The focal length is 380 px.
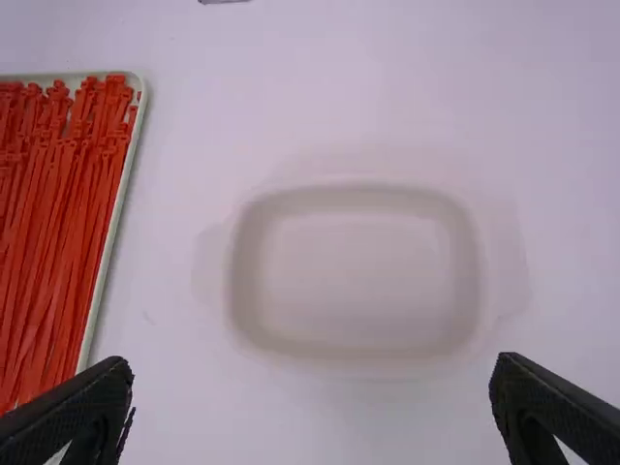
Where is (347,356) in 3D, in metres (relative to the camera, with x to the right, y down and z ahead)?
(0.028, 0.091, 0.291)

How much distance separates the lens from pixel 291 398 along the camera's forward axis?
0.292m

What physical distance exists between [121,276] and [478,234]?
0.301 meters

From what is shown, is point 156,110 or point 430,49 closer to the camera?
point 430,49

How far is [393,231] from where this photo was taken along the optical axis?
0.316 meters

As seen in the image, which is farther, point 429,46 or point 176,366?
point 429,46

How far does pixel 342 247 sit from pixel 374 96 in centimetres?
15.2

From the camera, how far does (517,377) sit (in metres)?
0.083

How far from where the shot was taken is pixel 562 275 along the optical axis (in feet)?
0.950

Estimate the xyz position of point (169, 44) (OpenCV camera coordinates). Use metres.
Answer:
(-0.157, -0.213, 0.415)

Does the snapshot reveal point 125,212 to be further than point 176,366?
Yes

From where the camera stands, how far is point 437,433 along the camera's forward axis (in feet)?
0.889

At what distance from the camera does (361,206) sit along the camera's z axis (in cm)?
31.9

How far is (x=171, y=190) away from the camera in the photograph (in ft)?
1.181

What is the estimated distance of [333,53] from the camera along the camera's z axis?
381 millimetres

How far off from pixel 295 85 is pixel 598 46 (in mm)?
279

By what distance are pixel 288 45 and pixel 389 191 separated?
0.206 metres
